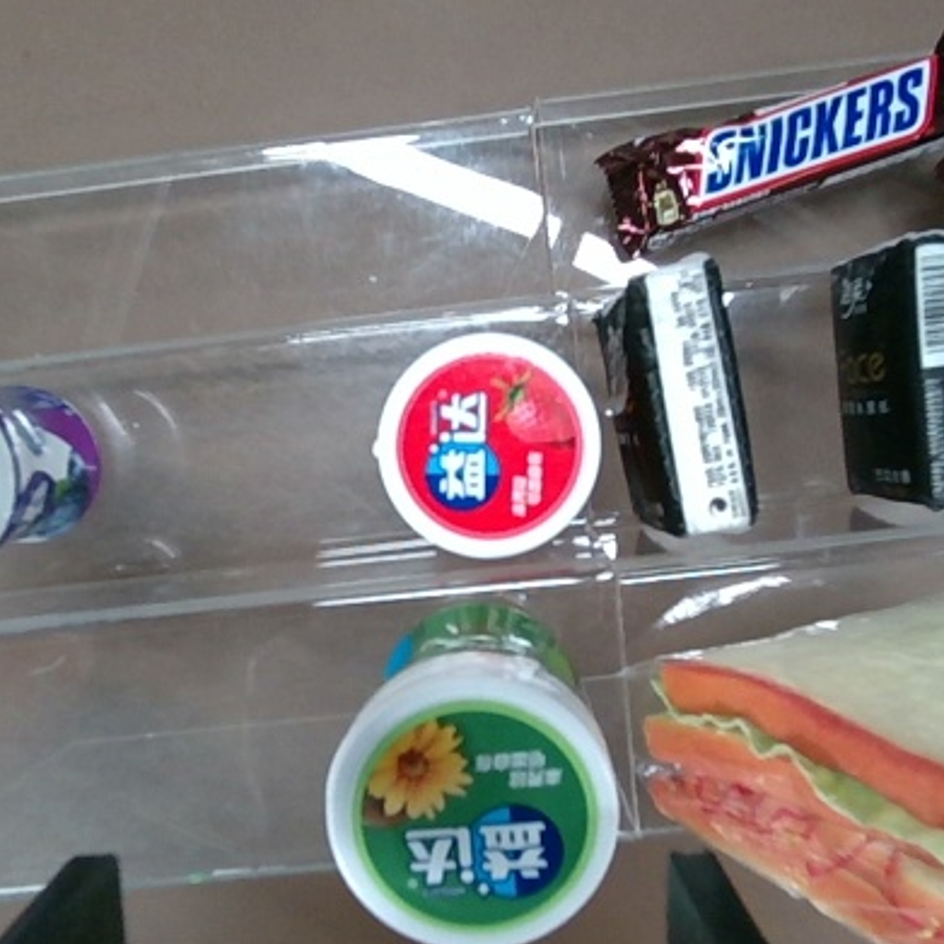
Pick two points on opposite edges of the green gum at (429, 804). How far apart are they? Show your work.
Actual size: about 5.5 cm
Endpoints: (332, 851), (598, 724)
Apparent size = sqrt((598 - 332)^2 + (851 - 724)^2) = 295 px
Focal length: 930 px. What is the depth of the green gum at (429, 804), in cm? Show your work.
Depth = focal length * actual size / apparent size = 930 * 5.5 / 295 = 17.3 cm
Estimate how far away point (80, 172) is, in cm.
38.4
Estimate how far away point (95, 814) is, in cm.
26.3
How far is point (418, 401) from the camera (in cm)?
22.5
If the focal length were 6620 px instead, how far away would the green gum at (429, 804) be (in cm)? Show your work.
Depth = focal length * actual size / apparent size = 6620 * 5.5 / 295 = 123.4 cm
